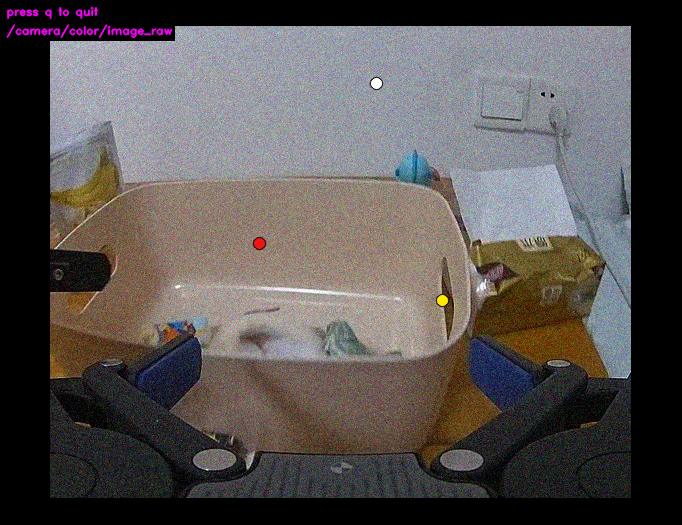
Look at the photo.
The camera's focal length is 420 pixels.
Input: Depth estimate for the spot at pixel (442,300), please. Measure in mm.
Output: 298 mm
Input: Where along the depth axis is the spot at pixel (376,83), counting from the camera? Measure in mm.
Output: 568 mm
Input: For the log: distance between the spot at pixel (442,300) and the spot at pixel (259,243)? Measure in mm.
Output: 175 mm
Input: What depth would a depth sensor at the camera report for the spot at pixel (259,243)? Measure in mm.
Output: 379 mm
